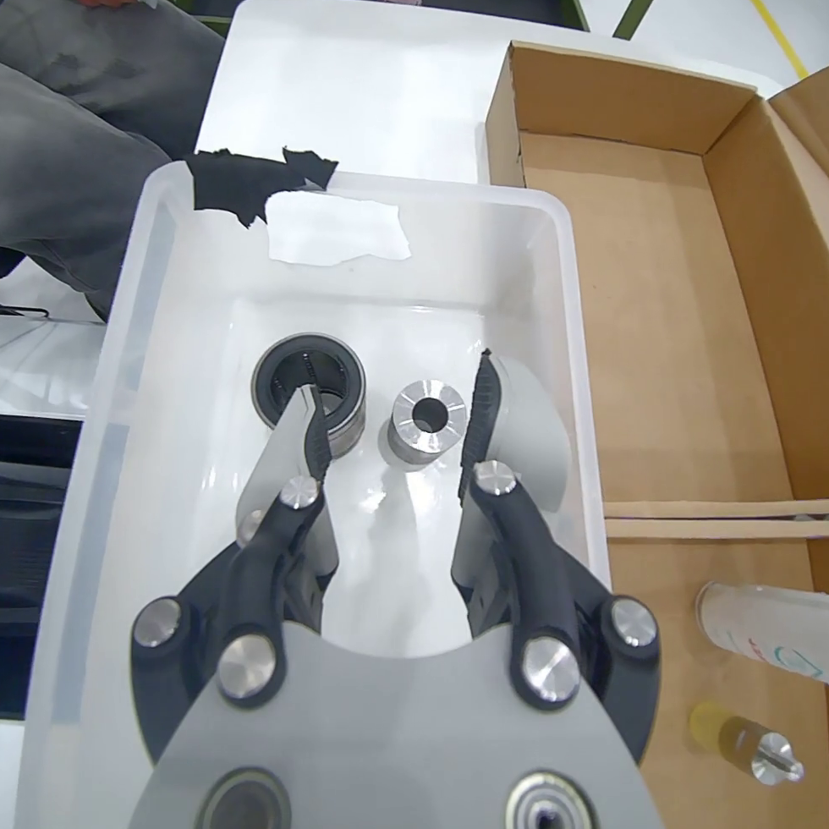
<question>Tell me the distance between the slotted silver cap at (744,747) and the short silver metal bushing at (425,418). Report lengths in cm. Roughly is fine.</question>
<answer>about 23 centimetres</answer>
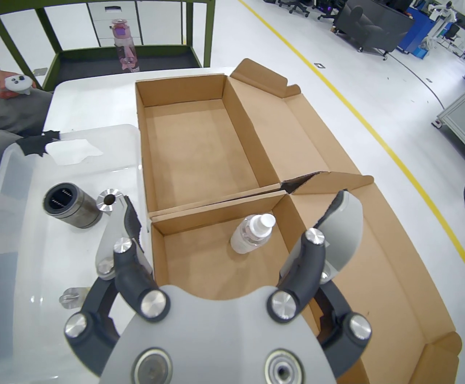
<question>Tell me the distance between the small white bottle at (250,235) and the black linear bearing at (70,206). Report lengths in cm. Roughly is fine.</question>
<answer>about 25 centimetres</answer>
